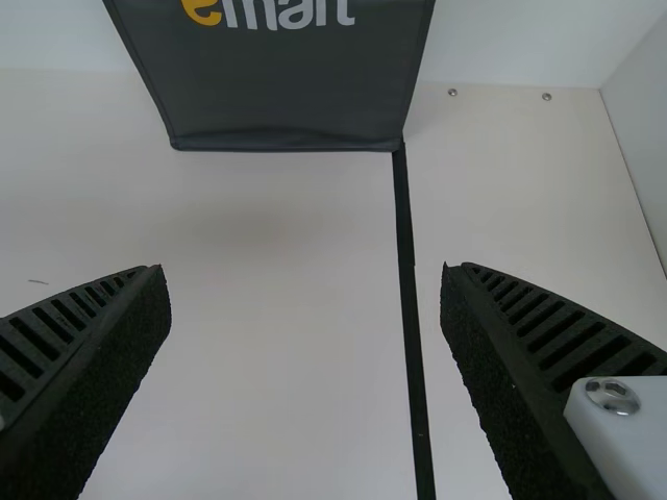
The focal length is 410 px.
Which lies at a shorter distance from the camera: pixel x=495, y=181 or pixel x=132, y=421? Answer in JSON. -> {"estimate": "pixel x=132, y=421"}
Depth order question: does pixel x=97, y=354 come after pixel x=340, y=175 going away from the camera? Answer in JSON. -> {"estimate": false}
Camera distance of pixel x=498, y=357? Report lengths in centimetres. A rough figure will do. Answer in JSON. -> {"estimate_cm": 8}
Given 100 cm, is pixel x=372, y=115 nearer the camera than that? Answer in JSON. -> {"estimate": true}
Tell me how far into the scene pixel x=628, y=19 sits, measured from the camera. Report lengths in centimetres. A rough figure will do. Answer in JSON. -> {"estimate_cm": 51}
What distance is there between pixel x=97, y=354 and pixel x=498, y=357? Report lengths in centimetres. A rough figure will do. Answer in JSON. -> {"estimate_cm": 8}
